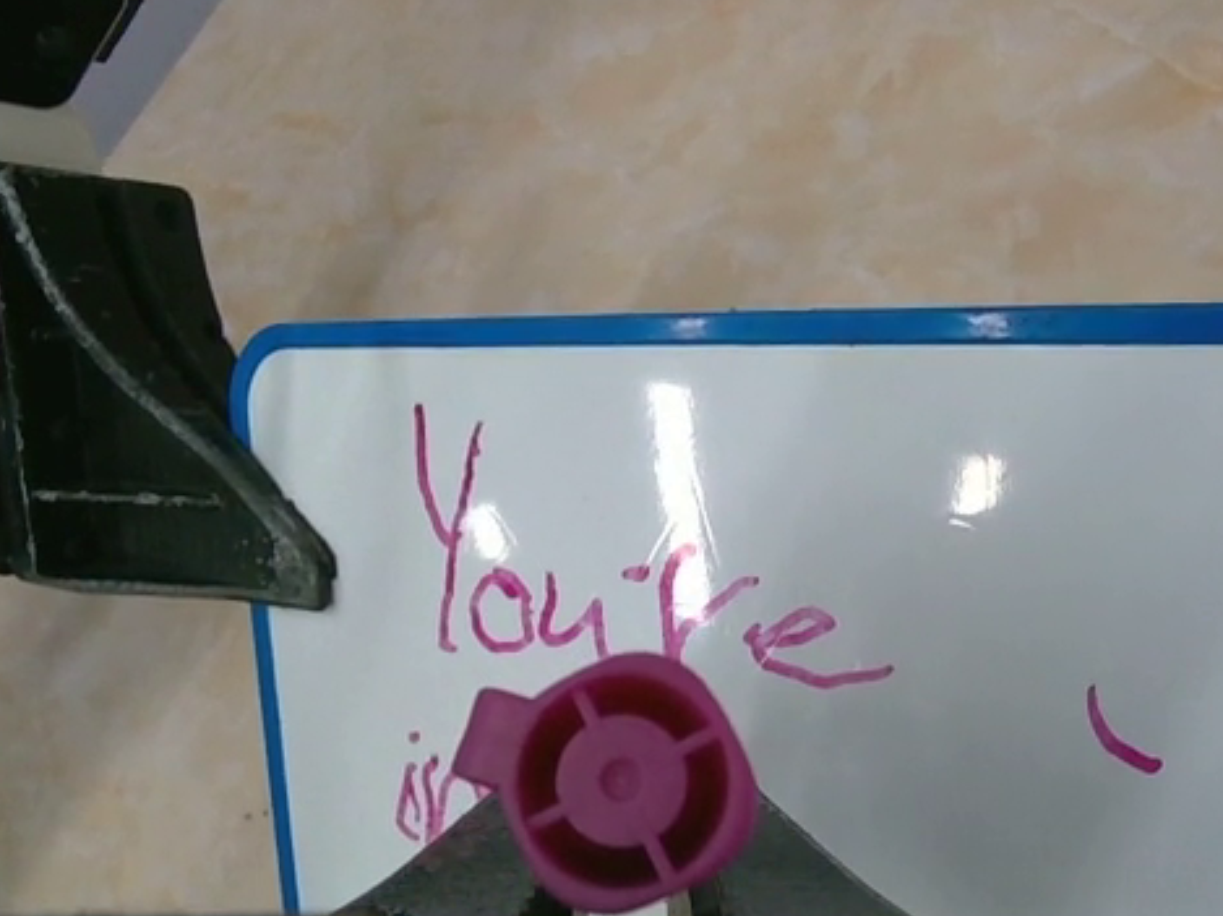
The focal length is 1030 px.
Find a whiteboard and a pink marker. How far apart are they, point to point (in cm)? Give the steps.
Whiteboard: pixel (1091, 614), depth ~ 15.8 cm
Pink marker: pixel (621, 771), depth ~ 6.9 cm
Gap in the image plane ~ 6.9 cm
Depth gap = 15.8 - 6.9 = 8.9 cm
Distance = sqrt(gap in the image plane**2 + depth gap**2) = sqrt(6.9**2 + 8.9**2) = 11.3 cm
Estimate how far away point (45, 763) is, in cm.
41.8
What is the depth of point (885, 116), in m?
0.370
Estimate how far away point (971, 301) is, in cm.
32.8
